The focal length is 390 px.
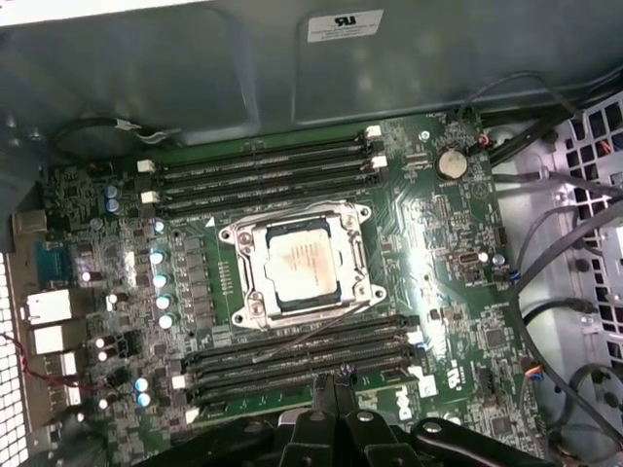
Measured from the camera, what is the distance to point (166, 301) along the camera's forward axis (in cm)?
24.4

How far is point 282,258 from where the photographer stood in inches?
9.96

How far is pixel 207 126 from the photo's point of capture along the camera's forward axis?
24.4 cm

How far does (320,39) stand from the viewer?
165 mm

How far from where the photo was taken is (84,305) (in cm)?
24.0

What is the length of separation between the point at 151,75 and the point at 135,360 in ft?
0.575

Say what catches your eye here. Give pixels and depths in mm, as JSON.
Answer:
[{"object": "motherboard", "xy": [438, 291], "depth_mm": 265}]

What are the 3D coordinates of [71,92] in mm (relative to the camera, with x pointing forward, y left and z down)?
(176, 110, -67)

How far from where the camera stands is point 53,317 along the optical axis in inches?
8.61

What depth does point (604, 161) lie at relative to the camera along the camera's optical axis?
0.254 meters

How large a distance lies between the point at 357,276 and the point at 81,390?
0.186 meters

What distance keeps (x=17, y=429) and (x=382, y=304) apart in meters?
0.219

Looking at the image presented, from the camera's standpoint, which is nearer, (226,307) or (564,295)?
(226,307)

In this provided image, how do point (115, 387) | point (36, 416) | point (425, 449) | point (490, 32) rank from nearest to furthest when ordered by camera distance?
point (425, 449), point (490, 32), point (36, 416), point (115, 387)

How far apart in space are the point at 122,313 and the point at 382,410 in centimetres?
18.3

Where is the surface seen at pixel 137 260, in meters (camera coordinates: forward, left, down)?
(0.253, 0.113, 0.014)

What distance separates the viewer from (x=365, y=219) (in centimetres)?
26.4

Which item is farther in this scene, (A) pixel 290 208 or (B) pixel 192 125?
(A) pixel 290 208
